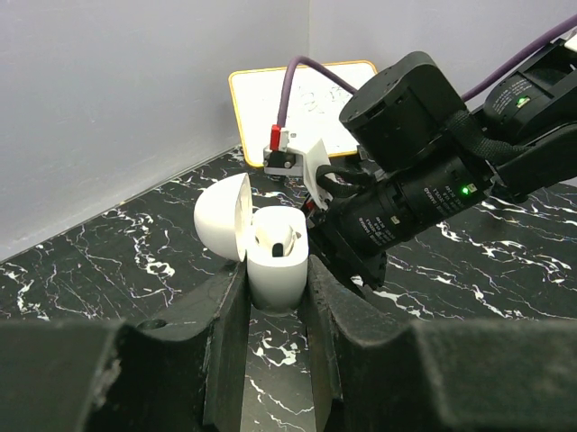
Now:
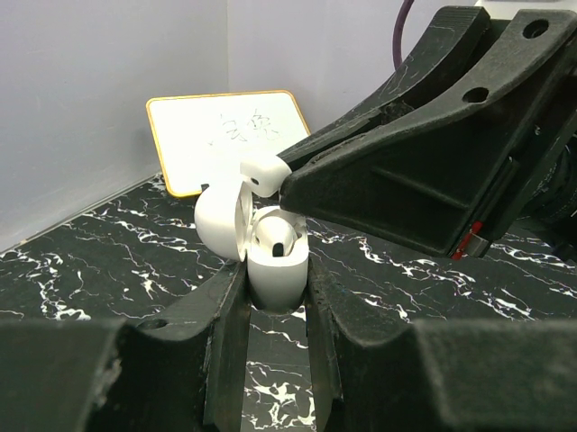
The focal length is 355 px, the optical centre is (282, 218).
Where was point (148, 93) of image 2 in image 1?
[231, 66]
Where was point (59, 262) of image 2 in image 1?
[150, 221]
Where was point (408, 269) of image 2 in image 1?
[490, 250]
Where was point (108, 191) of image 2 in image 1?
[193, 160]
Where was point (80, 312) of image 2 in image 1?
[166, 265]
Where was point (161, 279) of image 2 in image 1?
hidden
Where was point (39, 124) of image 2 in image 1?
[136, 97]
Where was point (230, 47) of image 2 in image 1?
[311, 17]
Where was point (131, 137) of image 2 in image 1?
[214, 110]
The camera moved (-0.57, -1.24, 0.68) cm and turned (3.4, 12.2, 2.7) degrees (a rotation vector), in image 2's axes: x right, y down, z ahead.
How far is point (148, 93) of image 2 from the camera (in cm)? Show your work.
Match in image 1: (231, 66)
Lens distortion: small
With the camera's turn undone = (231, 66) rotated by (-3.4, -12.2, -2.7) degrees = (145, 87)
Shift in y = 87 - 93 = -6 px, too small to triangulate
Depth by eye ~ 66.3 cm
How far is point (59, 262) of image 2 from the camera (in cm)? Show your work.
Match in image 1: (150, 221)
Lens distortion: small
With the camera's turn undone = (150, 221) rotated by (-3.4, -12.2, -2.7) degrees = (55, 253)
Shift in y = 253 - 262 = -9 px, too small to triangulate
Depth by eye ~ 46.9 cm
